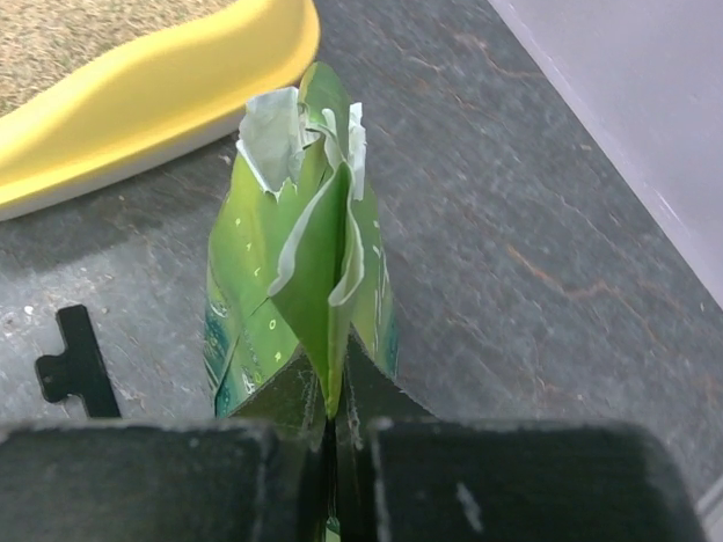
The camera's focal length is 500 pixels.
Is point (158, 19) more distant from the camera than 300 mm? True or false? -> true
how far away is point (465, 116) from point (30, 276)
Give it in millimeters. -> About 427 mm, straight-line.
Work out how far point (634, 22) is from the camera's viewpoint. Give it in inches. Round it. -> The camera is 19 in from point (634, 22).
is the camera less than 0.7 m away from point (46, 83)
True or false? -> true
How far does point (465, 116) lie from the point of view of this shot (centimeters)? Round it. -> Around 52 cm.
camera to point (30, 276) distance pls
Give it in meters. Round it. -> 0.39 m, roughly.
